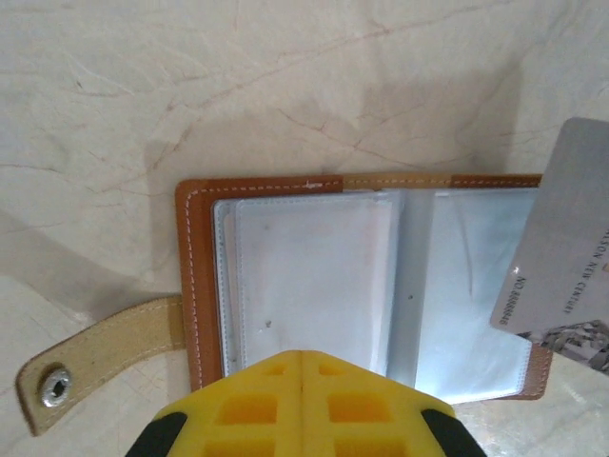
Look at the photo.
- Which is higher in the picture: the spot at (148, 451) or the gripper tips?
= the gripper tips
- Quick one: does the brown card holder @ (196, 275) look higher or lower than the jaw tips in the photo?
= higher
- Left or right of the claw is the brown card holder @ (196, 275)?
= left
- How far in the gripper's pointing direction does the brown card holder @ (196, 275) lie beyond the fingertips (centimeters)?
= 4.0
